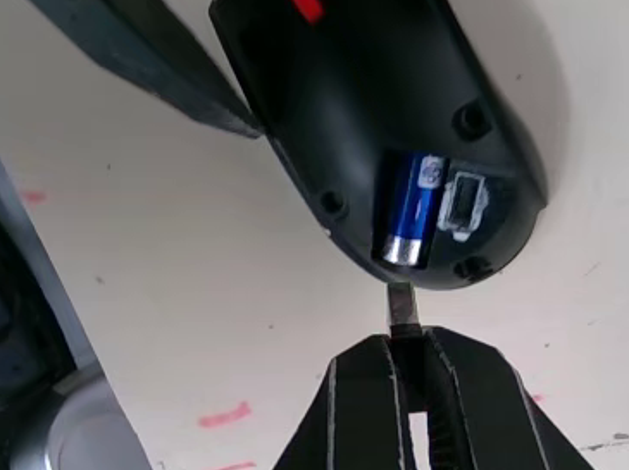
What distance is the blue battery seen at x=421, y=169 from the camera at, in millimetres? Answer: roughly 168 millimetres
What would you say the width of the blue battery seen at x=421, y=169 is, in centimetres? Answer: roughly 1 centimetre
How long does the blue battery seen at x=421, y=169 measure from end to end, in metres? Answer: roughly 0.03 metres
